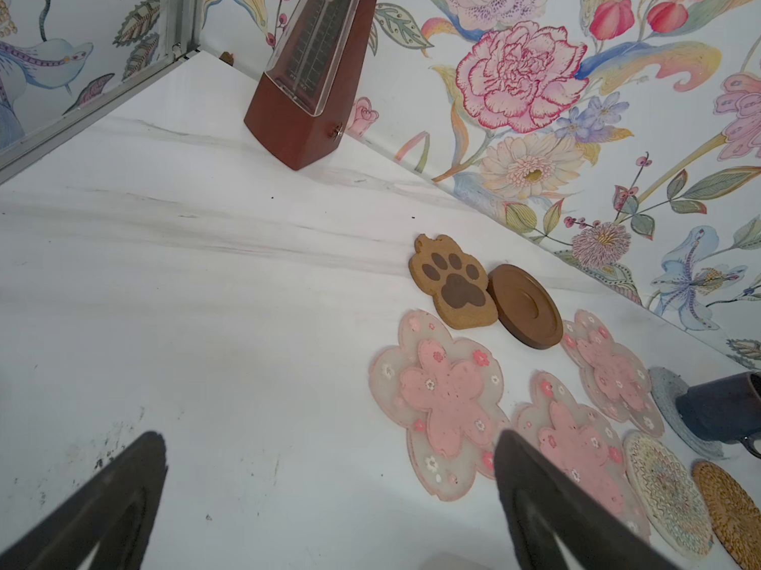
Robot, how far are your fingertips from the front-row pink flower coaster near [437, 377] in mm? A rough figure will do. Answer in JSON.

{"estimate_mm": 259}

